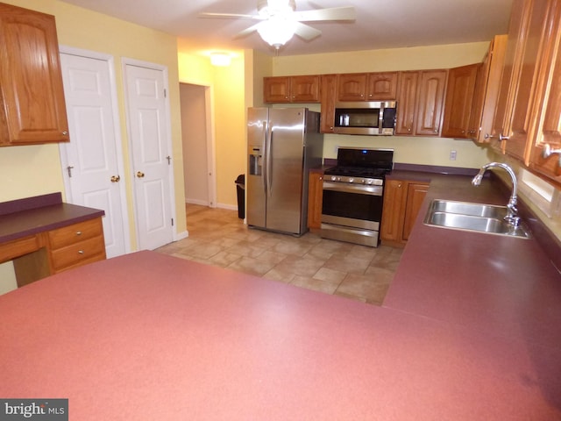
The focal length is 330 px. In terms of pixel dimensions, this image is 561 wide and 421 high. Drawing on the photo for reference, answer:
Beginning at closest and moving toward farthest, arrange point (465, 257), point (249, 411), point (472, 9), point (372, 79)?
point (249, 411) < point (465, 257) < point (472, 9) < point (372, 79)

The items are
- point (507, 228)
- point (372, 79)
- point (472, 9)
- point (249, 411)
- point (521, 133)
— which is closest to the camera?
point (249, 411)

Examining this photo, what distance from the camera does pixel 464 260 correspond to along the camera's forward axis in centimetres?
152

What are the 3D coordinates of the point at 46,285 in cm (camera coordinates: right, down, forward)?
(-85, 27, 122)

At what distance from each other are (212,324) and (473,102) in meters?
3.42

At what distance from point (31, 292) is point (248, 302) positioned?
762mm

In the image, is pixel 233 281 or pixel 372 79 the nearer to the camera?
pixel 233 281

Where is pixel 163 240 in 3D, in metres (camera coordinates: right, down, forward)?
(-1.45, 0.37, 4.14)

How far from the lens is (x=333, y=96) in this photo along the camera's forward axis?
14.3 feet

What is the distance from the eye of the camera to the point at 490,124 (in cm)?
219

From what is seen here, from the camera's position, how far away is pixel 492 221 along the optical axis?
239 centimetres

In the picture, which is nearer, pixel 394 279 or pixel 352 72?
pixel 394 279

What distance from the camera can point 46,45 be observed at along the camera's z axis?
230cm

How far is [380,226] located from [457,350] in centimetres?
337

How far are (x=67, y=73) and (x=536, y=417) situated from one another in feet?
11.8

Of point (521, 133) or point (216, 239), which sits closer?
point (521, 133)

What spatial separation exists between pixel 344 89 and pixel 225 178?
2.56 metres

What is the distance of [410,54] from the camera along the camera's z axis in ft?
13.5

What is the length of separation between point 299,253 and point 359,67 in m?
2.56

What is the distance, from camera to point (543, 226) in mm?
1720

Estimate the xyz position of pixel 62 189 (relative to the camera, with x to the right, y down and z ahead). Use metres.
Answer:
(-1.93, -0.19, 2.96)

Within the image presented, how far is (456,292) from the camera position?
122 cm

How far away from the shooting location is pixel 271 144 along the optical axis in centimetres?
436
